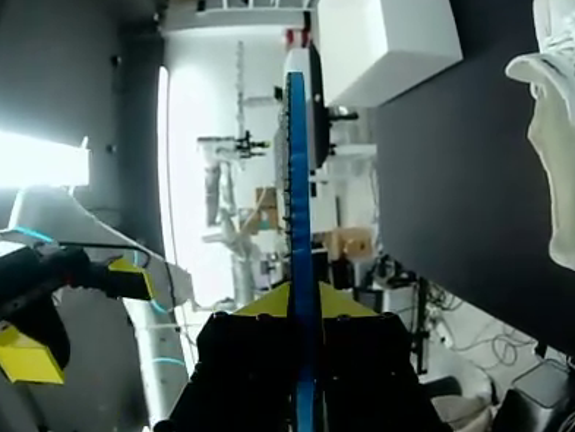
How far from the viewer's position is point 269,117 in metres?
4.122

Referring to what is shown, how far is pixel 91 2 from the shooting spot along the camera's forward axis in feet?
8.919

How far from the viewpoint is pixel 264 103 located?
3954 mm

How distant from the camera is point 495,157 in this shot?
362 mm

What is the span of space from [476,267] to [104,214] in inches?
181.66

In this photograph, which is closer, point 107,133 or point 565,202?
point 565,202

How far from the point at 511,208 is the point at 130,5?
17.059ft

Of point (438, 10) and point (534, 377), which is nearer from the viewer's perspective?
point (438, 10)

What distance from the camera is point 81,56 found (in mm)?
2905

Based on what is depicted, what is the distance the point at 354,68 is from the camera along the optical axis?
1.660 ft

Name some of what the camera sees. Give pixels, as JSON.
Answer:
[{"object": "insole", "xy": [302, 196]}]

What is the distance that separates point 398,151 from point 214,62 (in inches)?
170.91

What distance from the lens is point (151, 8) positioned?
12.784 feet

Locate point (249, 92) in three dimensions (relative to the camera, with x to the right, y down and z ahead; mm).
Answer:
(-573, -1771, 4240)

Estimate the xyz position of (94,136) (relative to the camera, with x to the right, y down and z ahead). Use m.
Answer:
(-2.696, -0.991, 3.595)

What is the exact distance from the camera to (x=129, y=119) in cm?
420.2

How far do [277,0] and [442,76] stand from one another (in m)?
4.571

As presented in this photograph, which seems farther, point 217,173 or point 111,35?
point 111,35
